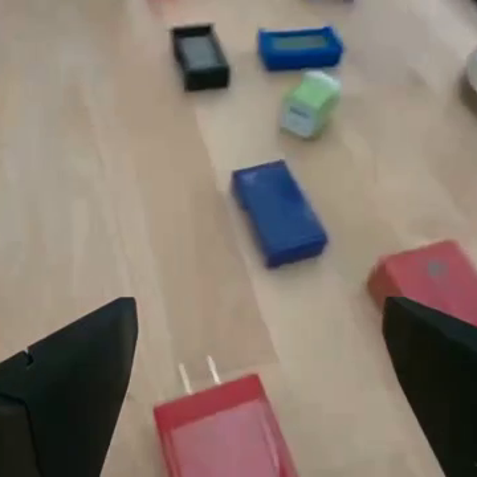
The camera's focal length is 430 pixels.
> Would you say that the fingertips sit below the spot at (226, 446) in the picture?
no
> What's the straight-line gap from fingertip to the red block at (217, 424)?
about 7.4 centimetres
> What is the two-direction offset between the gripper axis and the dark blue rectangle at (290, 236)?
right 2.7 centimetres / down 2.2 centimetres
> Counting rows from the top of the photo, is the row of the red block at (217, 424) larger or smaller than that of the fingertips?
larger
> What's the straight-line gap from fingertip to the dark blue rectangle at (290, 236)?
about 11.9 centimetres
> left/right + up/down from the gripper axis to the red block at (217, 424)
left 1.1 centimetres / down 6.7 centimetres
